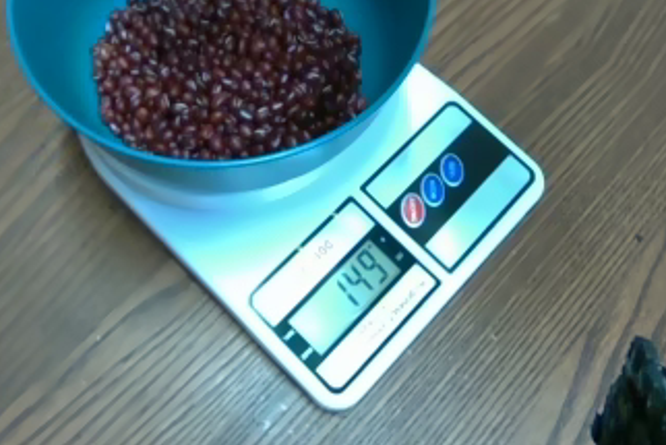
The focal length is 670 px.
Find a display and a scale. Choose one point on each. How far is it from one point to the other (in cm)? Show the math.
Display: pixel (348, 292), depth ≈ 29.3 cm
Scale: pixel (334, 255), depth ≈ 29.8 cm
Offset in the image plane ≈ 1.7 cm
Depth offset = 29.8 - 29.3 = 0.5 cm
Straight-line distance = sqrt(offset in the image plane^2 + depth offset^2) = sqrt(1.7^2 + 0.5^2) = 1.8 cm
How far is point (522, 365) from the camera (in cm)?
29.6
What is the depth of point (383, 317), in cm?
28.9
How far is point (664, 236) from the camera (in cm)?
32.4
